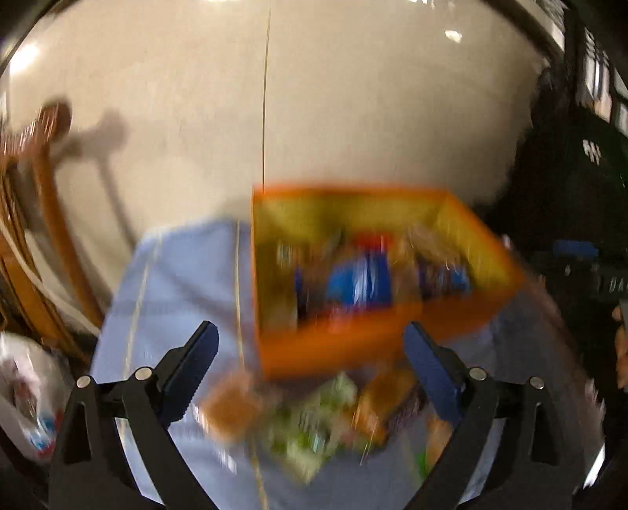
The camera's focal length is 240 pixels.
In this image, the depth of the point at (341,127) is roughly 32.6 cm.
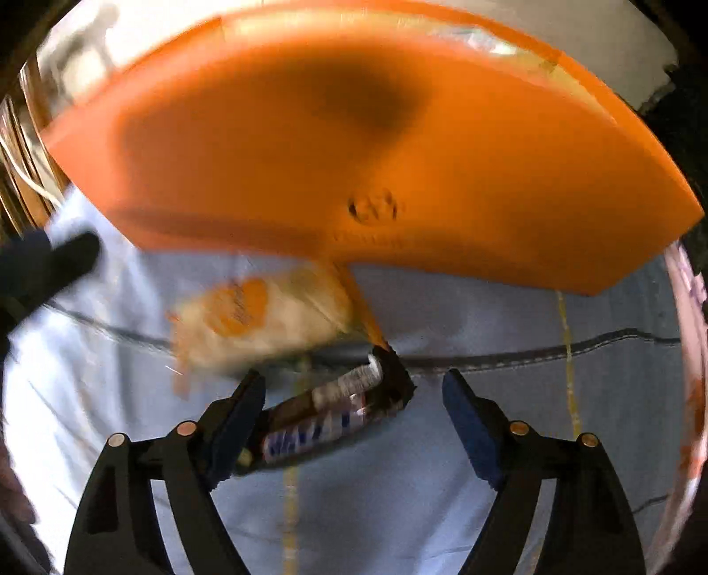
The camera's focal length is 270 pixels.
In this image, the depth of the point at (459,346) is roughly 13.1 cm.
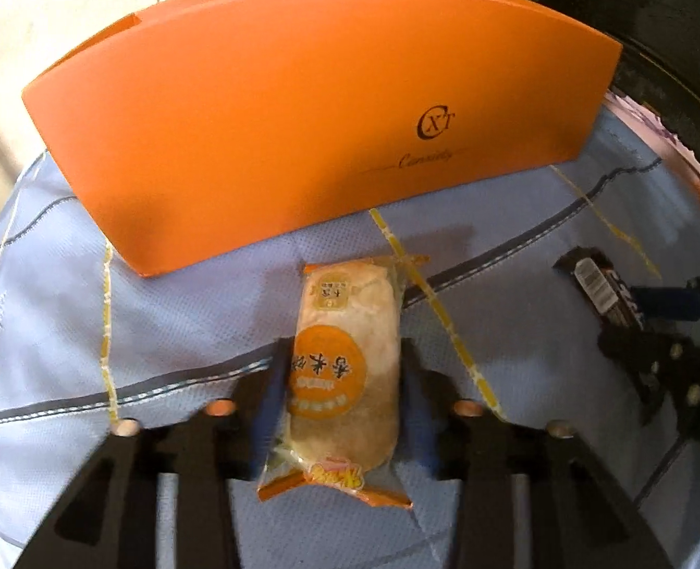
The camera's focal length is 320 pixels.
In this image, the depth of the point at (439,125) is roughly 14.1 cm.
